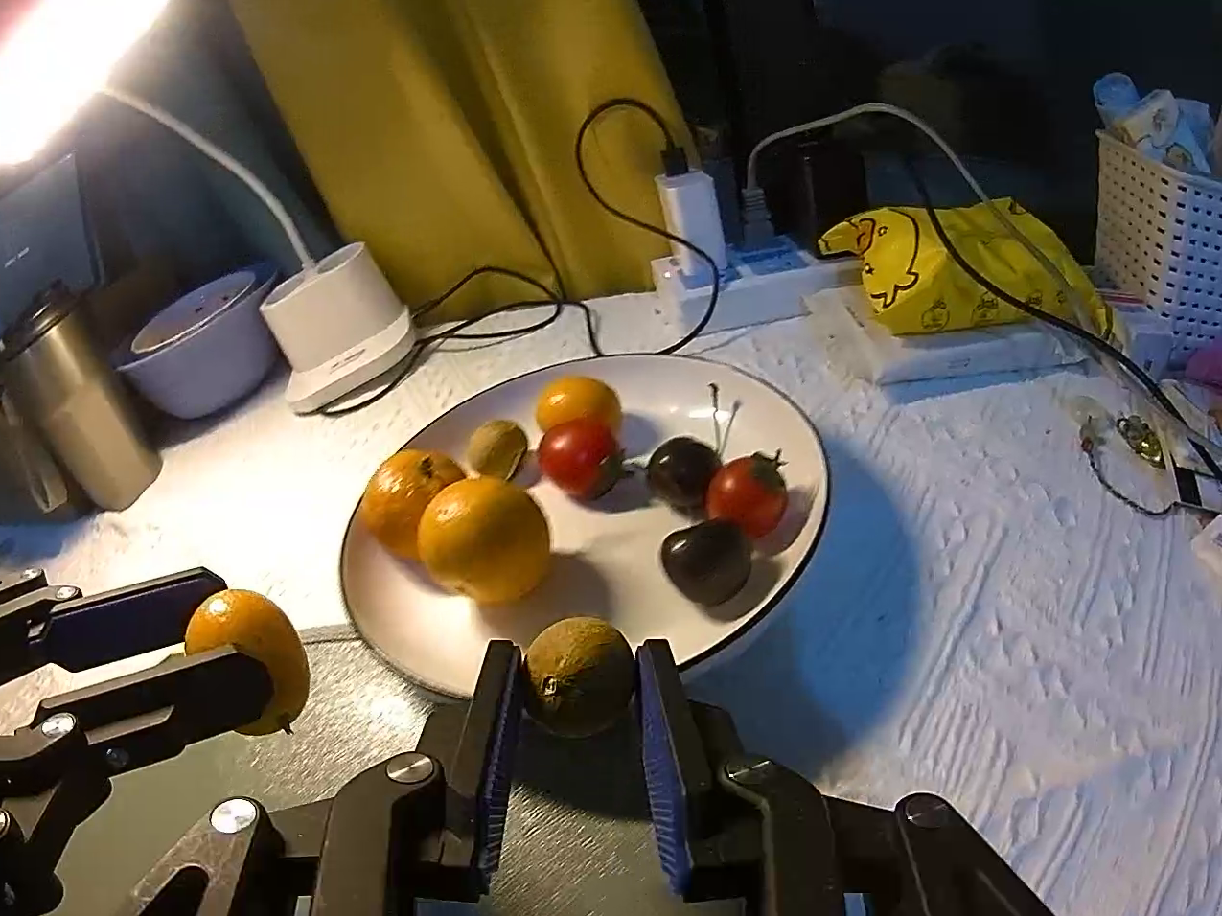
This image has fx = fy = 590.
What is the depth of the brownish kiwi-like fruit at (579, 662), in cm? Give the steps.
True span ~ 2.4 cm
Edges: (578, 616), (583, 736)
Apparent span = sqrt((583 - 578)**2 + (736 - 616)**2) = 120 px
Distance from the camera = focal length * true span / apparent span = 590 * 2.4 / 120 = 11.8 cm
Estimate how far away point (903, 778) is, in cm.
13.0
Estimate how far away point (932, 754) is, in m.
0.132
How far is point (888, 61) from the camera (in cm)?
31.0
